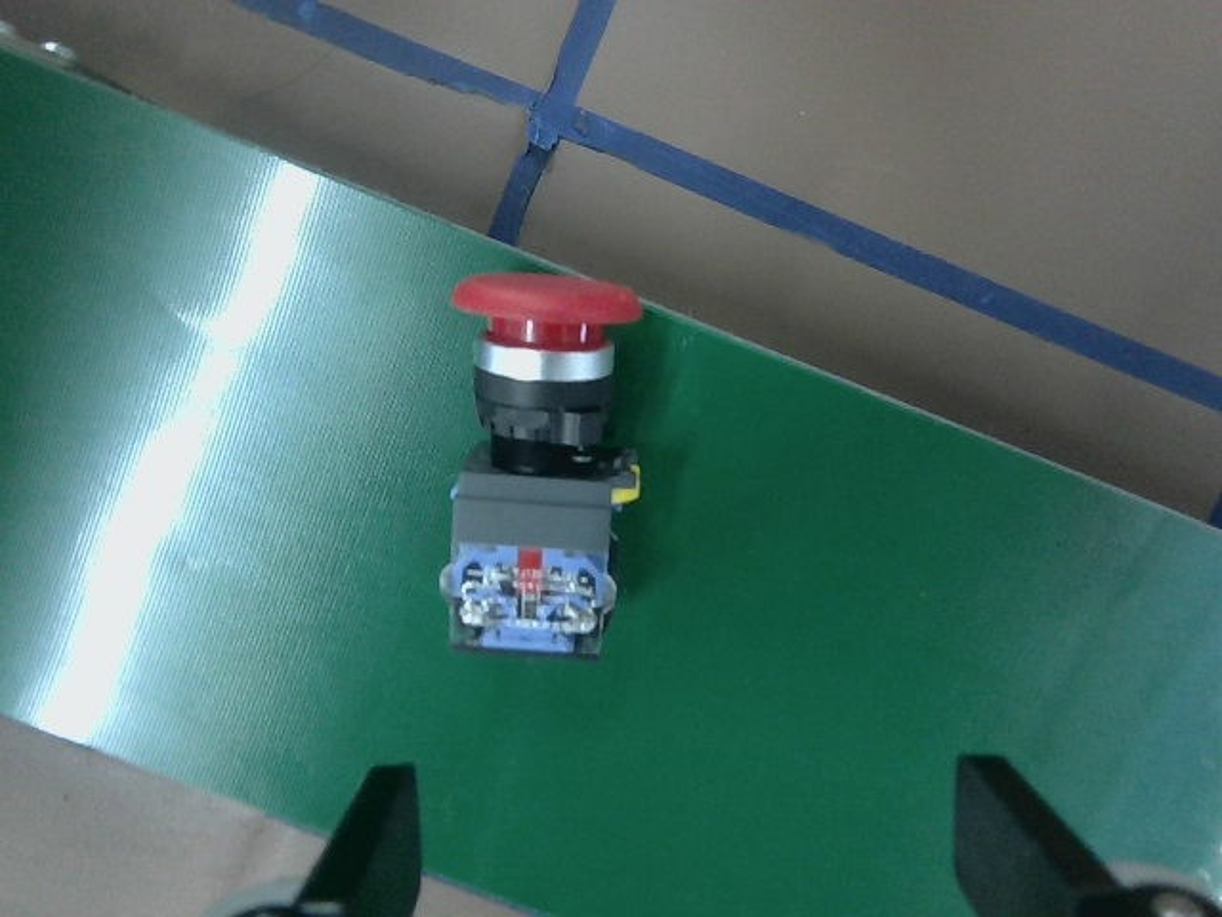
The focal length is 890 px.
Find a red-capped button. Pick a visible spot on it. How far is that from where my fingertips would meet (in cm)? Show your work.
Where the fingertips would meet: pixel (680, 778), depth ≈ 16.0 cm
Red-capped button: pixel (537, 310), depth ≈ 17.3 cm
Forward = object depth − fingertip depth = 17.3 − 16.0 = 1.3 cm
Right of the fingertips ≈ -2.7 cm
Down from the fingertips ≈ -8.7 cm
Total distance = √(forward² + right² + down²) = √(1.3² + (-2.7)² + (-8.7)²) = 9.2 cm
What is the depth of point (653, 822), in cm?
22.0
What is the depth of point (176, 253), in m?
0.205
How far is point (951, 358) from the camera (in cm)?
27.5
